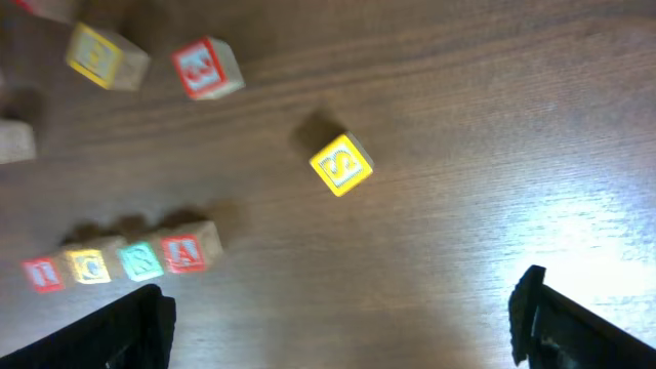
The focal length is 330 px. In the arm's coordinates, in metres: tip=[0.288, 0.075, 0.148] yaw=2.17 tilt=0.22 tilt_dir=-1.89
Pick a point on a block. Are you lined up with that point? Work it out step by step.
Block: pixel (342, 164)
Going straight down, the gripper lands at: (352, 186)
Offset right in the picture ~ -0.006 m
Offset up in the picture ~ 0.014 m
Picture right, in the arm's axes = (cos(yaw), sin(yaw)) = (cos(2.17), sin(2.17)) = (-0.564, 0.826)
Picture up, in the arm's axes = (-sin(yaw), cos(yaw)) = (-0.826, -0.564)
Move = offset right * picture right + offset up * picture up = -0.006 * (-0.564, 0.826) + 0.014 * (-0.826, -0.564) = (-0.008, -0.013) m
Goal = tip + move = (0.288, 0.075) + (-0.008, -0.013) = (0.280, 0.062) m
Distance to move = sqrt((-0.008)**2 + (-0.013)**2) = 0.015 m
Lined up (within 0.02 m)? 0.015 < 0.02, so yes
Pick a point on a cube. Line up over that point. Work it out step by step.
Cube: pixel (108, 59)
Going straight down, the gripper lands at: (352, 186)
Offset right in the picture ~ -0.168 m
Offset up in the picture ~ 0.081 m
Picture right, in the arm's axes = (cos(yaw), sin(yaw)) = (cos(2.17), sin(2.17)) = (-0.564, 0.826)
Picture up, in the arm's axes = (-sin(yaw), cos(yaw)) = (-0.826, -0.564)
Move = offset right * picture right + offset up * picture up = -0.168 * (-0.564, 0.826) + 0.081 * (-0.826, -0.564) = (0.028, -0.184) m
Goal = tip + move = (0.288, 0.075) + (0.028, -0.184) = (0.316, -0.109) m
Distance to move = sqrt(0.028**2 + (-0.184)**2) = 0.186 m
Lined up to begin with (within 0.02 m)? 0.186 >= 0.02, so no
